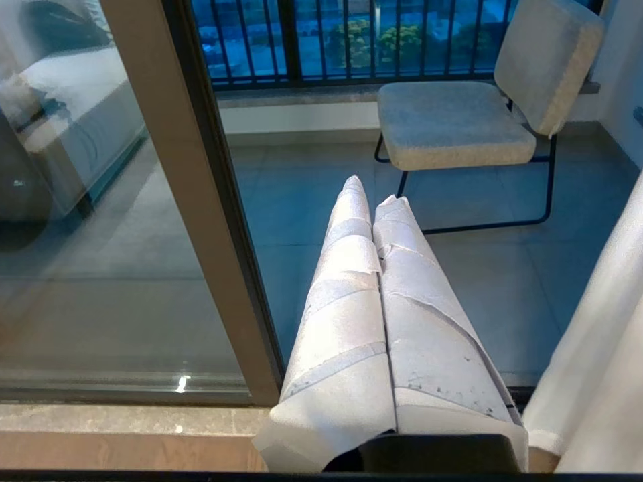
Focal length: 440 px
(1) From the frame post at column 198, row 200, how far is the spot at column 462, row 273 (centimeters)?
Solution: Somewhere around 96.0 centimeters.
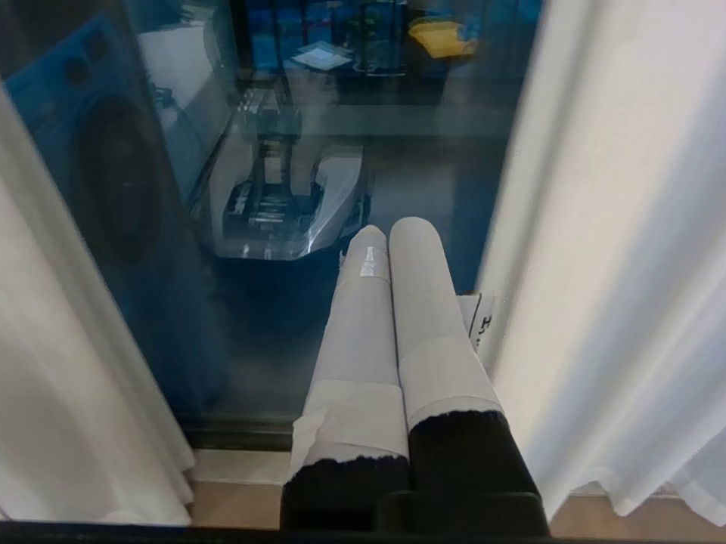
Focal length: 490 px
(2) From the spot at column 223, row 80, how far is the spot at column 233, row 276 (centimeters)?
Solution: Somewhere around 36.3 centimeters.
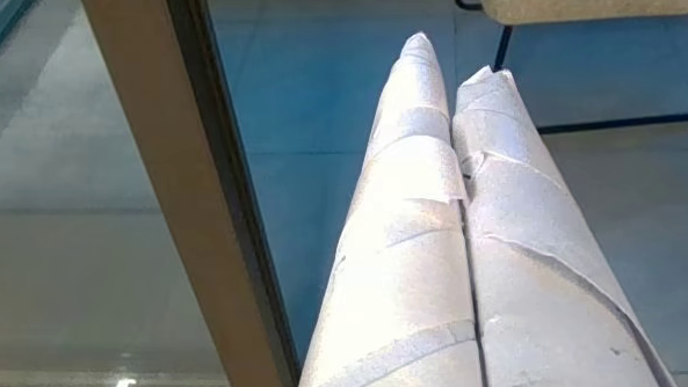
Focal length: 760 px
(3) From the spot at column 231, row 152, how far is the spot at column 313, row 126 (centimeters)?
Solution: Somewhere around 90.2 centimeters.
